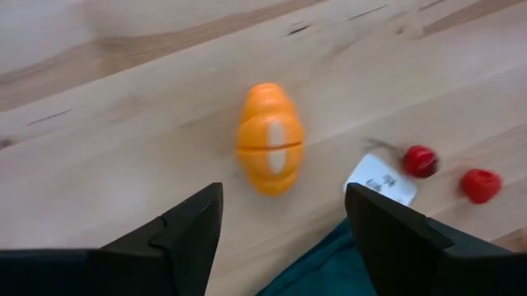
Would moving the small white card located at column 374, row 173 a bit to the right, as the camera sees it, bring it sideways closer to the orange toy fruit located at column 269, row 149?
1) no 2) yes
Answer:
1)
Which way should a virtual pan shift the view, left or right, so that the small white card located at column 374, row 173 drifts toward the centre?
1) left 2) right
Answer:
2)
